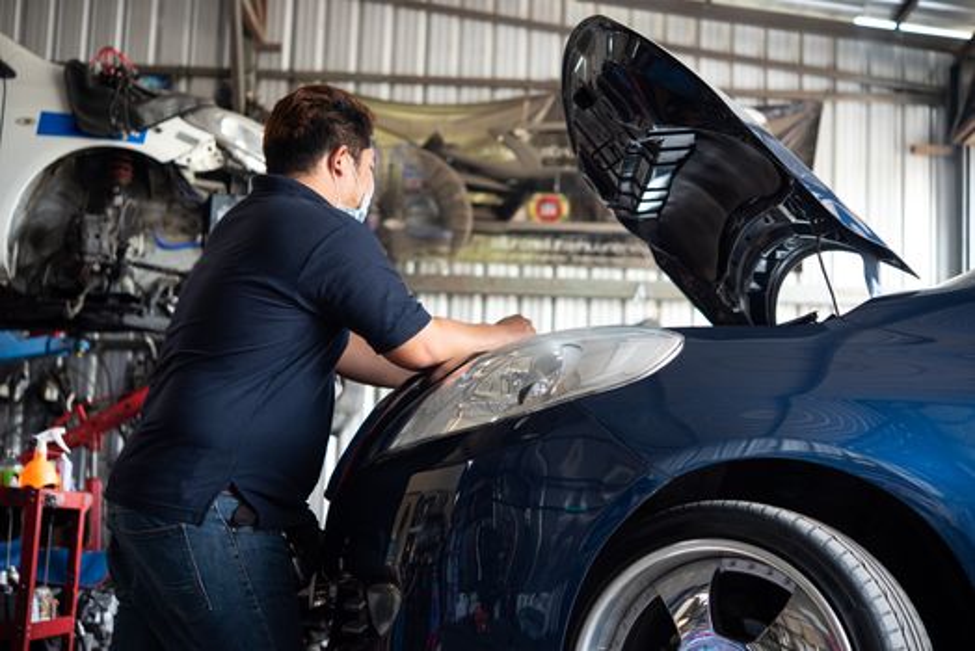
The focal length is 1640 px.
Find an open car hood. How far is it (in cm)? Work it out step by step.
Position in the image: (700, 177)
Endpoints: (566, 51), (871, 292)
Span in pixels = sqrt((871 - 566)**2 + (292 - 51)**2) = 389 px
Physical span ~ 80.0 cm
Depth = focal length * physical span / span in pixels = 1640 * 80.0 / 389 = 337.3 cm
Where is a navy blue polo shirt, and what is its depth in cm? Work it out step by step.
Position in the image: (259, 358)
Endpoints: (173, 518), (341, 212)
Span in pixels = sqrt((341 - 173)**2 + (518 - 212)**2) = 349 px
Physical span ~ 62.1 cm
Depth = focal length * physical span / span in pixels = 1640 * 62.1 / 349 = 291.8 cm
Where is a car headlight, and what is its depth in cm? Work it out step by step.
Position in the image: (538, 376)
Endpoints: (389, 447), (680, 335)
Span in pixels = sqrt((680 - 389)**2 + (447 - 335)**2) = 312 px
Physical span ~ 53.1 cm
Depth = focal length * physical span / span in pixels = 1640 * 53.1 / 312 = 279.1 cm
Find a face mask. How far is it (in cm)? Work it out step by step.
Position in the image: (361, 205)
Endpoints: (354, 164), (360, 222)
Span in pixels = sqrt((360 - 354)**2 + (222 - 164)**2) = 58 px
Physical span ~ 11.6 cm
Depth = focal length * physical span / span in pixels = 1640 * 11.6 / 58 = 328.0 cm
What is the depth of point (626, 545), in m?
2.601
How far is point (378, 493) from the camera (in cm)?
287.7
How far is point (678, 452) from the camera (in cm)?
253.7
